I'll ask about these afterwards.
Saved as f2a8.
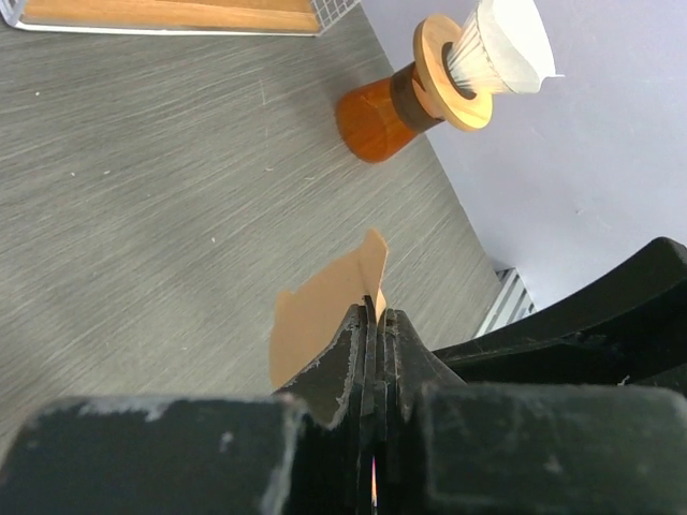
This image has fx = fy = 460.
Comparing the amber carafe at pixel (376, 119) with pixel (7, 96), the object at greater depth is the amber carafe at pixel (376, 119).
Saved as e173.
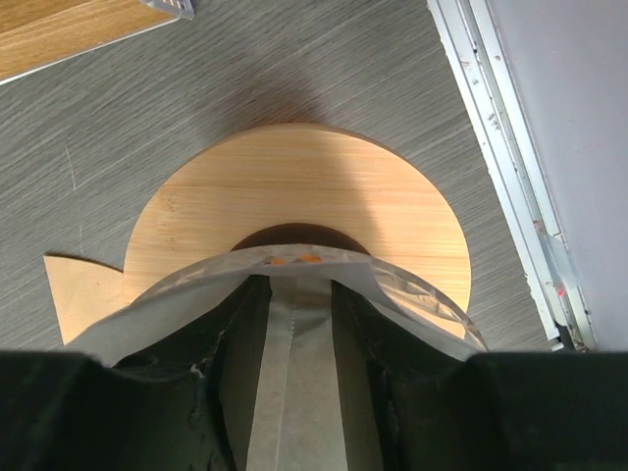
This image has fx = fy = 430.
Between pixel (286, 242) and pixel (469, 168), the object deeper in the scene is pixel (469, 168).
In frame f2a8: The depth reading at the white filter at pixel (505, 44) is 0.376 m.
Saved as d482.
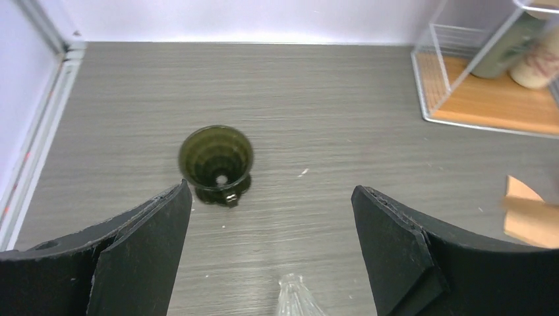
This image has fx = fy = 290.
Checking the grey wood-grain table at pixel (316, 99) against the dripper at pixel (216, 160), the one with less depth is the dripper.
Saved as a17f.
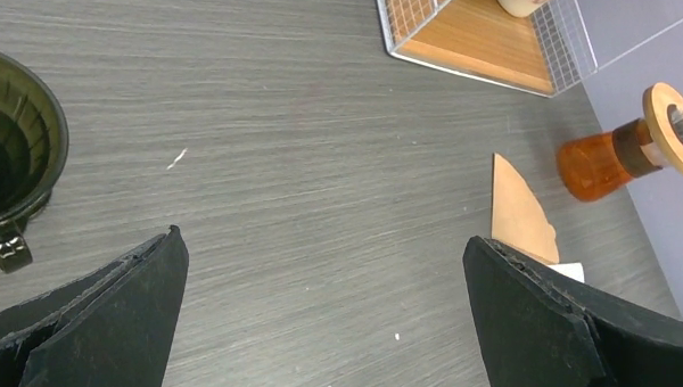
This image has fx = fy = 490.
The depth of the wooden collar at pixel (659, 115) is 0.559 m.
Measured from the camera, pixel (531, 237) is 0.586 m away.
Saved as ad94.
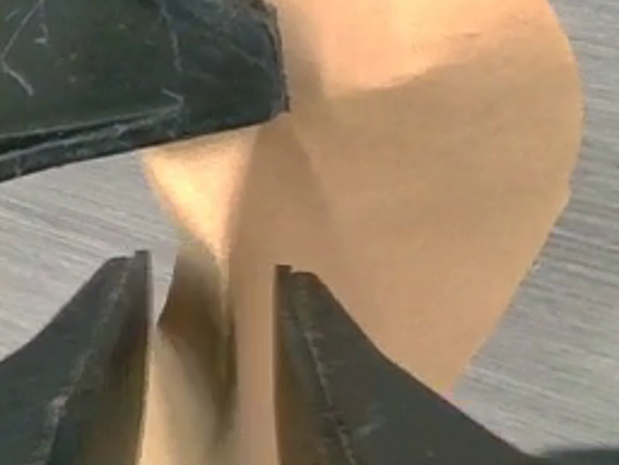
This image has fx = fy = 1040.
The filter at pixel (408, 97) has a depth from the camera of 0.139 m.
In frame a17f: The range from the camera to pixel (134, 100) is 0.379 m.
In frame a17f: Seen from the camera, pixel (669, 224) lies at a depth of 0.762 m.
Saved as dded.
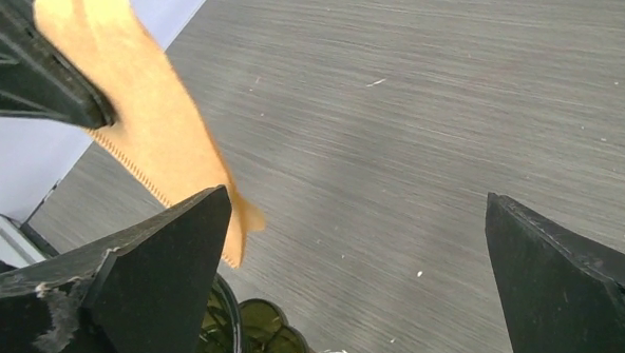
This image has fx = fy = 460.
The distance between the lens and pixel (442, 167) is 0.449 m.
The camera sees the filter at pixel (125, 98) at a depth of 0.174 m.
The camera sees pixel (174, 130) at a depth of 0.172 m.
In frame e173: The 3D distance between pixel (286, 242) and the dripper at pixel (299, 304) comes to 0.021 m.
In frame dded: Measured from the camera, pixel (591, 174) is 0.375 m away.
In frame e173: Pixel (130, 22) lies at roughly 0.225 m from the camera.
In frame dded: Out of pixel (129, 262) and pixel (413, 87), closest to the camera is pixel (129, 262).
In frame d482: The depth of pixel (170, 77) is 0.574 m.
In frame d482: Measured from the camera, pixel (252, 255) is 0.417 m away.
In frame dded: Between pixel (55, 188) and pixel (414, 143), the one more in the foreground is pixel (414, 143).
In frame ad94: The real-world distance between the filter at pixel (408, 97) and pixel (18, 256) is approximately 0.318 m.
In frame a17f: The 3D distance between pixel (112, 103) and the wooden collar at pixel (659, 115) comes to 0.571 m.
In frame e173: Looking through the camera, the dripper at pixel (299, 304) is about 0.137 m away.
